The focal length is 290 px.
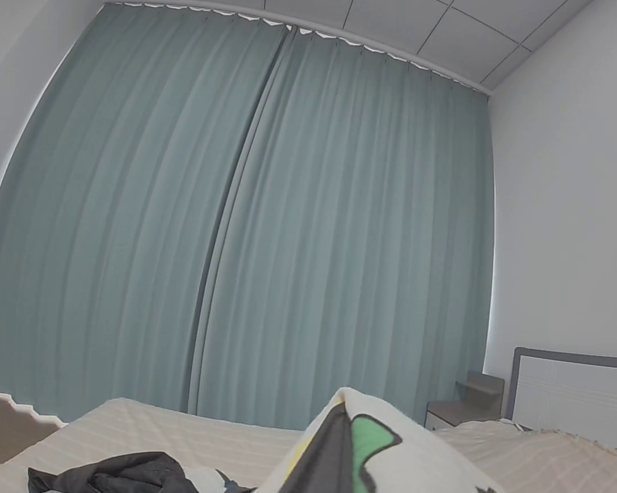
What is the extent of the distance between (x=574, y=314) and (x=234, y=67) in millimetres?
2460

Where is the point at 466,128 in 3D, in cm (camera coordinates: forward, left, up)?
(196.0, -119.2, 92.9)

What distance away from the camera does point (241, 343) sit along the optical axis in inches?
57.99

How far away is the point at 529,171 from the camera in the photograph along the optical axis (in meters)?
1.521

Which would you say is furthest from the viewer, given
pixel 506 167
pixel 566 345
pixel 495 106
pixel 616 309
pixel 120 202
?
pixel 495 106

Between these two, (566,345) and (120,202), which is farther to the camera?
(120,202)

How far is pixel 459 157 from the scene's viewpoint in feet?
6.202

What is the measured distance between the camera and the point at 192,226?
1.555 m

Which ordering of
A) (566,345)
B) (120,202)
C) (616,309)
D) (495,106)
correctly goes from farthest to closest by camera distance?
(495,106)
(120,202)
(566,345)
(616,309)

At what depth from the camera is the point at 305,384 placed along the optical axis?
1462 mm

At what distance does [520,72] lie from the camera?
167.6 centimetres

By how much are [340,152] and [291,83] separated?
0.599 metres

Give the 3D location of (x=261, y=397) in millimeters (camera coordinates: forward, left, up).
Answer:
(1426, 259, -777)

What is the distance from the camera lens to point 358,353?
1.529 m

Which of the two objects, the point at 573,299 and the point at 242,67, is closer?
the point at 573,299

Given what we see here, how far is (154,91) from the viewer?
1688 millimetres

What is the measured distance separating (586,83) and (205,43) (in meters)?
2.448

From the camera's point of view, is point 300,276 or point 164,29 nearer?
point 300,276

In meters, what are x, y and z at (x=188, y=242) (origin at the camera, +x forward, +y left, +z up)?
(1.535, 0.640, 0.023)

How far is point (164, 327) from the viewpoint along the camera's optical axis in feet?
4.713

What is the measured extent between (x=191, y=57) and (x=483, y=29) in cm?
203.0

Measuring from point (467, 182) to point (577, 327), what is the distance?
3.995 ft

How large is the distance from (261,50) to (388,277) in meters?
1.763
